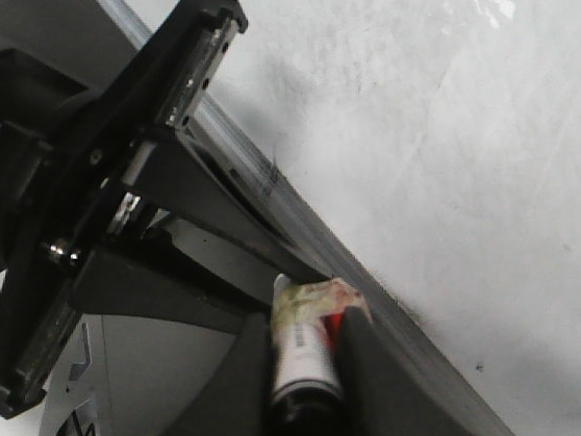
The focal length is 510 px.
which of point (106, 395) and point (302, 71) does the camera see from farther away
=> point (106, 395)
which of point (26, 218) and point (460, 39) does the camera see from farther away
=> point (460, 39)
which of point (286, 409) and point (565, 338) does the camera see from farther away
=> point (565, 338)
Please determine how far apart point (529, 241) and point (565, 338) are.
=> 3cm
